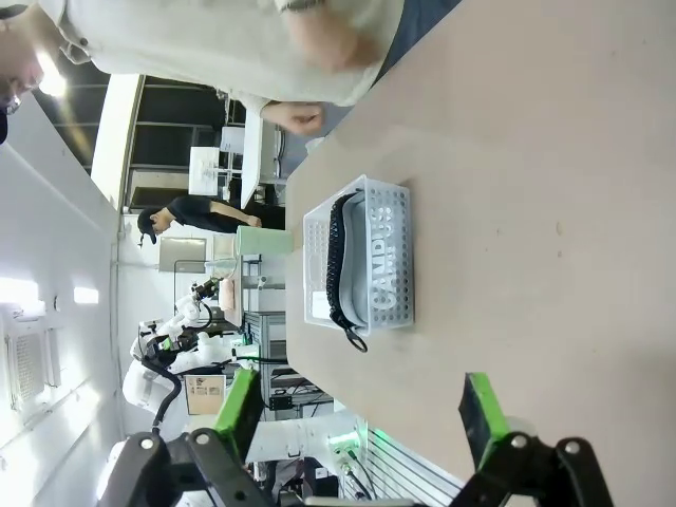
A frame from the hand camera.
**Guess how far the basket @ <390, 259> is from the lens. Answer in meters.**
0.507

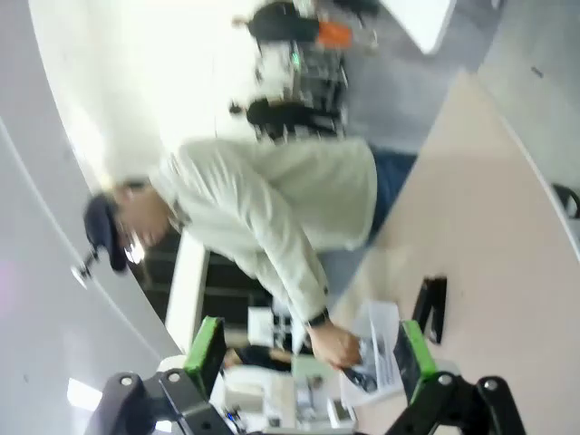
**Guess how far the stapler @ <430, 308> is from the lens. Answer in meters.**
0.512

